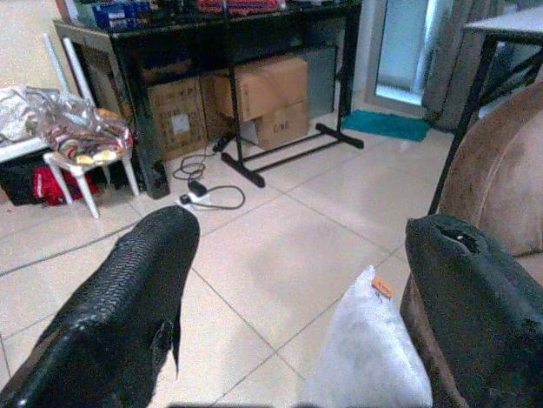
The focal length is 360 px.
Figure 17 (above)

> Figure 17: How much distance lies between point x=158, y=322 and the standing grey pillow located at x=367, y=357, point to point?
0.583 m.
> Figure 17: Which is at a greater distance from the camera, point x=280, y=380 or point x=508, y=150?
Point x=280, y=380.
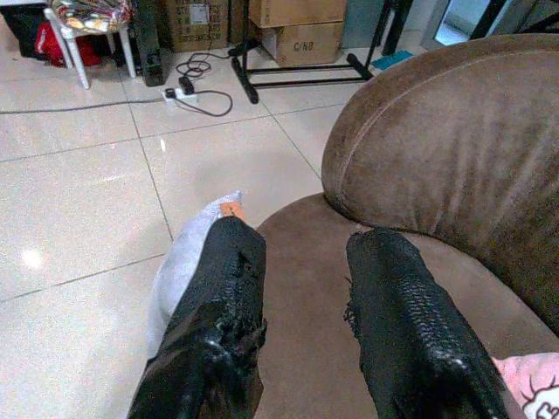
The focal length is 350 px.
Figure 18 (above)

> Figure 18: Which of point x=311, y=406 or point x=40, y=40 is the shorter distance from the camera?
Point x=311, y=406.
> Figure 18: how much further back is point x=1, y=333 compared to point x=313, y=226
0.202 m.
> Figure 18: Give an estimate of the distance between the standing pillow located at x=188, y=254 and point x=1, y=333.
0.607 m.
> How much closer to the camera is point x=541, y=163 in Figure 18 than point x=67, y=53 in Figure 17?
0.980 m.
